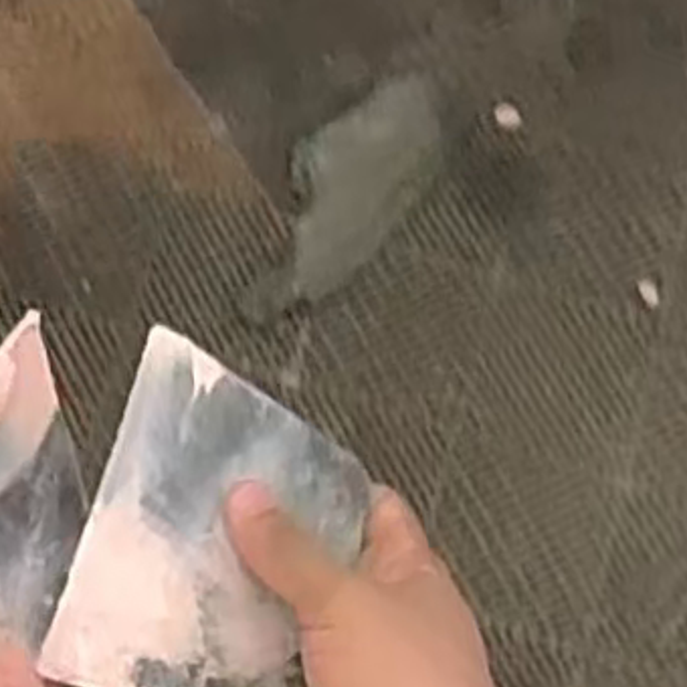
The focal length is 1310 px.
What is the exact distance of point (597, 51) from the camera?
1747mm

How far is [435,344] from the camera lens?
5.201ft

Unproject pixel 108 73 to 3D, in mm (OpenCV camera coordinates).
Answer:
(-301, -343, 1663)

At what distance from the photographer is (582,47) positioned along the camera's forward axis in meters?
1.744

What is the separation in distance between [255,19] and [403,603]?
138.8 centimetres

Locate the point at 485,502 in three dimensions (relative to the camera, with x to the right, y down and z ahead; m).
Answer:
(0.162, 0.185, 1.549)

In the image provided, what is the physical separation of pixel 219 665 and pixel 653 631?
1188 millimetres

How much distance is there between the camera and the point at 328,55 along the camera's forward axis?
170.0 cm

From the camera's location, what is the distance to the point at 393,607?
0.419 m

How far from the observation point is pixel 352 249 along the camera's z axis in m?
1.583

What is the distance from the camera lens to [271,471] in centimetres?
48.1

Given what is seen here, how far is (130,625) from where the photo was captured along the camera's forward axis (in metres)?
0.420

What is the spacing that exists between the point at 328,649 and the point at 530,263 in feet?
4.157

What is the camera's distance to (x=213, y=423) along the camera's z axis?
47.9 cm

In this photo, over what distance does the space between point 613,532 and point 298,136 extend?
61.4 centimetres

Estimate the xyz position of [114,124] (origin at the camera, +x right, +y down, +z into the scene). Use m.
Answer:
(-0.290, -0.276, 1.642)

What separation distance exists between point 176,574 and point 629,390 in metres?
1.232
